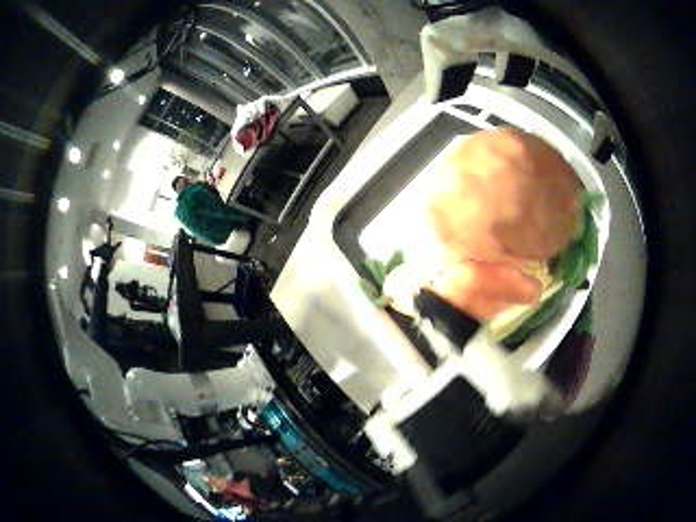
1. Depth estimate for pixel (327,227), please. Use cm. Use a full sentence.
Along the camera's viewing axis, pixel (327,227) is 24.3 cm out.
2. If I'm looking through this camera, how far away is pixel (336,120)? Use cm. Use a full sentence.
Measured from the camera, pixel (336,120) is 136.5 cm away.
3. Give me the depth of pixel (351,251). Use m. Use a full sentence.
The depth of pixel (351,251) is 0.256 m.
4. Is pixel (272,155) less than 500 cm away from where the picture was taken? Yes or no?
yes
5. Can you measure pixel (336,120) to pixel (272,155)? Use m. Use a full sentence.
The distance separating pixel (336,120) and pixel (272,155) is roughly 1.241 m.
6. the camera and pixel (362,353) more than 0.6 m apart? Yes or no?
no
